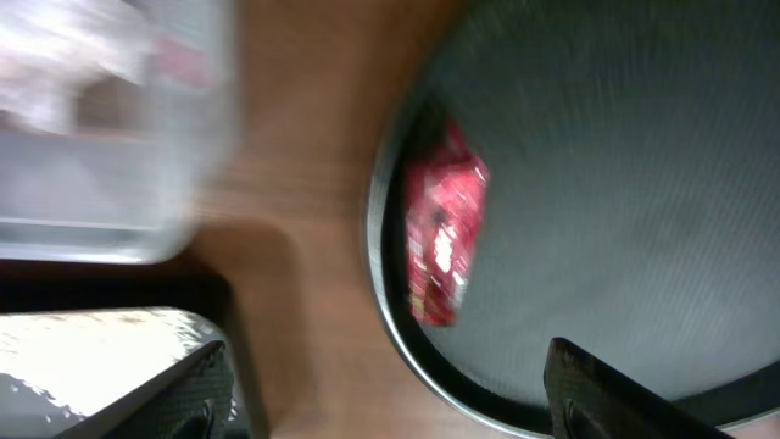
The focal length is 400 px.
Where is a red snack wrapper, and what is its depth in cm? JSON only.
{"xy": [447, 178], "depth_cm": 18.1}
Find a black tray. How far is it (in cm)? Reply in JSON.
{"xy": [611, 96], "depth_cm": 19.8}
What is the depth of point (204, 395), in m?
0.082
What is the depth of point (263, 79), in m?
0.197
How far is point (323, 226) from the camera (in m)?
0.235
